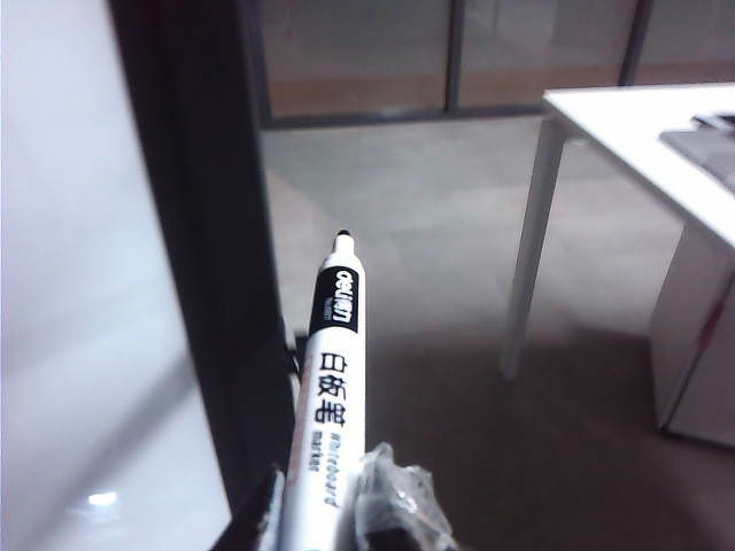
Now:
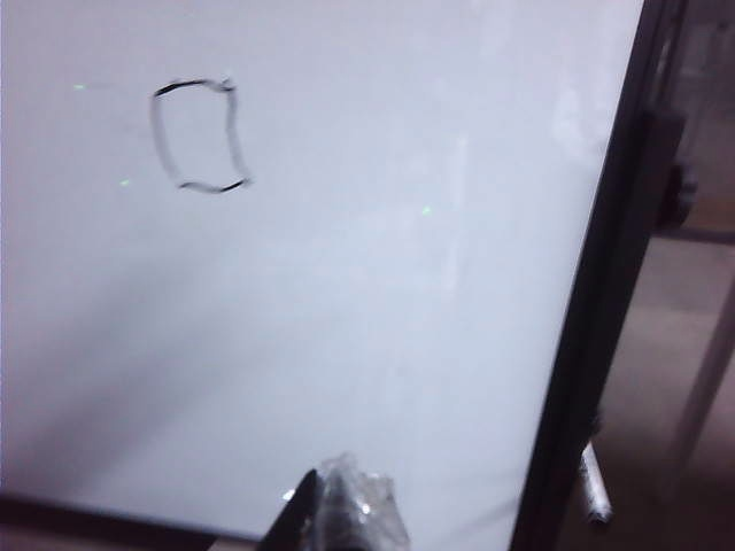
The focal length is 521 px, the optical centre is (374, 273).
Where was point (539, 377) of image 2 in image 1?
[156, 309]
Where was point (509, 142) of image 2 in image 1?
out of view
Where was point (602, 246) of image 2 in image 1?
out of view
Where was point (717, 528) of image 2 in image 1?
[563, 393]
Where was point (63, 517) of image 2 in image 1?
out of view
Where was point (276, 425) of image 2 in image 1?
out of view
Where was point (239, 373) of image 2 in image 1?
out of view
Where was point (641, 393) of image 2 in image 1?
[476, 278]
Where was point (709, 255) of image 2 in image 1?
[520, 132]
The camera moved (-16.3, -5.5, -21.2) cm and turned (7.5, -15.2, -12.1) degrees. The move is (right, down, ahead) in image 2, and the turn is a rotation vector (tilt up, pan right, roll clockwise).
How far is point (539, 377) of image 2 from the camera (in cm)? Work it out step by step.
In image 1: (156, 309)
Lens distortion: small
Corrected for the turn = (156, 309) rotated by (-7.5, 15.2, 12.1) degrees = (294, 343)
Shift in x = 294 − 539 = -245 px
Pixels from centre = 294 − 374 = -80 px
Depth = (focal length × move right − pixels from centre × move ahead) ÷ shift = (521 × (-16.3) − (-80) × (-21.2)) ÷ (-245) = (-8492.3 − 1696) ÷ (-245) = -10188.3 ÷ (-245) = 41.6 cm
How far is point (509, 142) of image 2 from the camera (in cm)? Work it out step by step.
In image 1: out of view, so can't triangulate
Depth ≈ 33.7 cm
